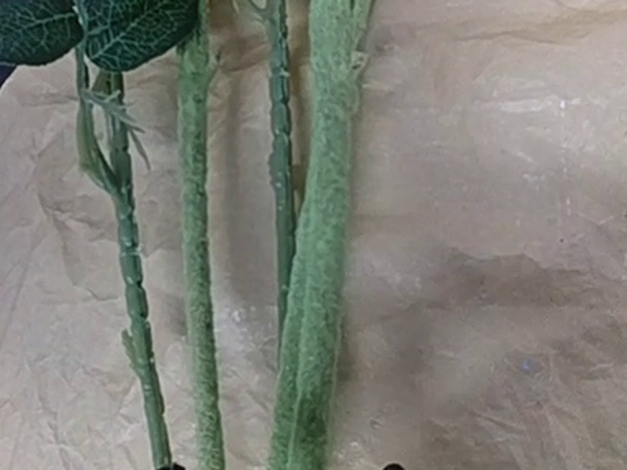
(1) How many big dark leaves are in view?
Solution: There are two big dark leaves in view.
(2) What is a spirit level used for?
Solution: It is used to check whether a surface is level or upright.
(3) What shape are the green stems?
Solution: Long and thin
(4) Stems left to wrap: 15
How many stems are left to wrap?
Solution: 15 stems
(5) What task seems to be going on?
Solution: Fake flower stems seem to be being handled or arranged on a wrinkled brown sheet.
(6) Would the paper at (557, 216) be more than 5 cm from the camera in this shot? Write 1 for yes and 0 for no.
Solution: 1
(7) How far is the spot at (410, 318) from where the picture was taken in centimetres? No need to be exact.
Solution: 12
